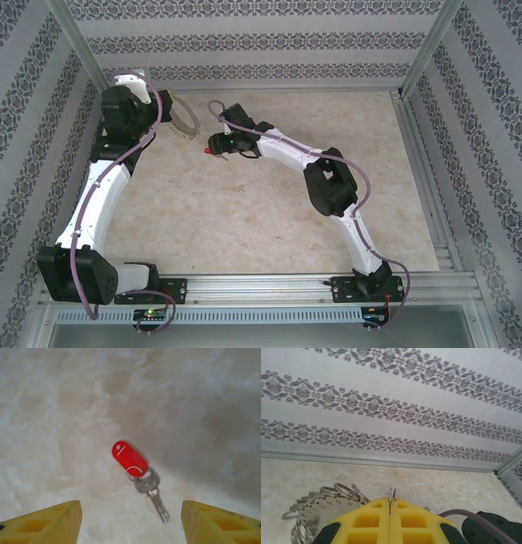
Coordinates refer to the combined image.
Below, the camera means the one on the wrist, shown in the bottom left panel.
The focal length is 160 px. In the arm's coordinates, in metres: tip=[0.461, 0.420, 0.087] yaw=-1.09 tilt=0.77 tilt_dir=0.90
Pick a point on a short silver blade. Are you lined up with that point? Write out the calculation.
Short silver blade: pixel (155, 497)
Spot straight below the gripper: (157, 499)
Gap right in the picture ~ -0.002 m
Gap up in the picture ~ 0.002 m
Picture right, in the arm's axes = (cos(yaw), sin(yaw)) = (cos(-1.09), sin(-1.09)) = (0.462, -0.887)
Picture up, in the arm's axes = (-sin(yaw), cos(yaw)) = (0.887, 0.462)
Move = gap right * picture right + gap up * picture up = -0.002 * (0.462, -0.887) + 0.002 * (0.887, 0.462) = (0.001, 0.003) m
Goal = tip + move = (0.461, 0.420) + (0.001, 0.003) = (0.462, 0.423) m
Length of the move = sqrt(0.001**2 + 0.003**2) = 0.003 m
Lined up (within 0.02 m)? 0.003 < 0.02, so yes
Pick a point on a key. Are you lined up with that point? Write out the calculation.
Key: pixel (129, 456)
Spot straight below the gripper: (157, 499)
Gap right in the picture ~ -0.026 m
Gap up in the picture ~ 0.044 m
Picture right, in the arm's axes = (cos(yaw), sin(yaw)) = (cos(-1.09), sin(-1.09)) = (0.462, -0.887)
Picture up, in the arm's axes = (-sin(yaw), cos(yaw)) = (0.887, 0.462)
Move = gap right * picture right + gap up * picture up = -0.026 * (0.462, -0.887) + 0.044 * (0.887, 0.462) = (0.027, 0.043) m
Goal = tip + move = (0.461, 0.420) + (0.027, 0.043) = (0.488, 0.463) m
Length of the move = sqrt(0.027**2 + 0.043**2) = 0.051 m
Lined up (within 0.02 m)? 0.051 >= 0.02, so no
